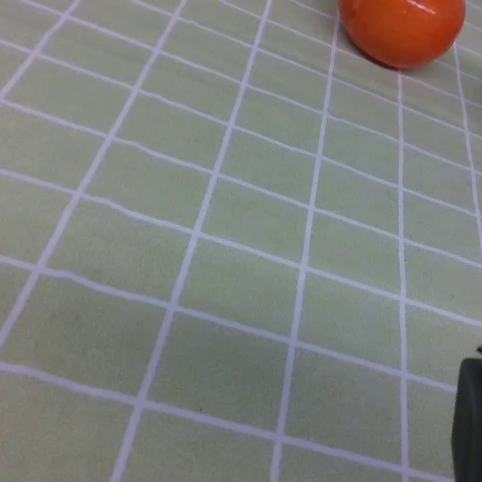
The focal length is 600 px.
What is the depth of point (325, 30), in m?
0.401
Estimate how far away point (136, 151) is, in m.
0.263
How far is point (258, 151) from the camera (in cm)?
29.5
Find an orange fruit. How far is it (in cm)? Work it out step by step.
Pixel: (404, 31)
Edge pixels: (348, 34), (457, 34)
Span in pixels = 457 − 348 = 109 px
Physical span ≈ 6.8 cm
Depth = focal length × physical span / span in pixels = 600 × 6.8 / 109 = 37.4 cm
